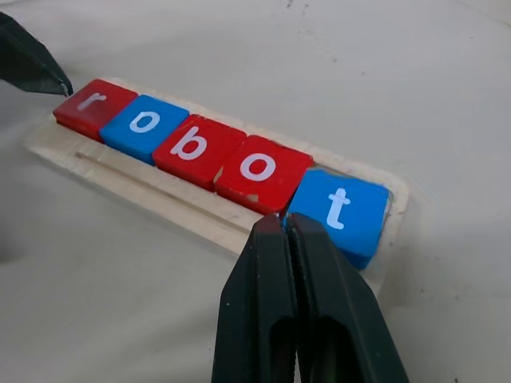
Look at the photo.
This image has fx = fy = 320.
### how wide would u say the red block near [261, 175] is
A. 3.0 cm
B. 5.2 cm
C. 8.9 cm
A.

